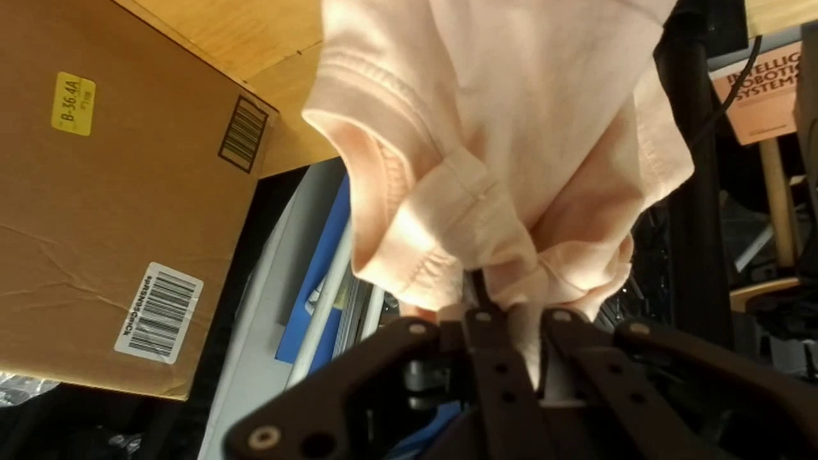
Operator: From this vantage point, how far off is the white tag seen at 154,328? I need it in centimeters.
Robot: ~40 cm
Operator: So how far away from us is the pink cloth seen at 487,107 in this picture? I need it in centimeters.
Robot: ~17 cm
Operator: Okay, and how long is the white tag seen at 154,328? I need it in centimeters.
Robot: ~8 cm
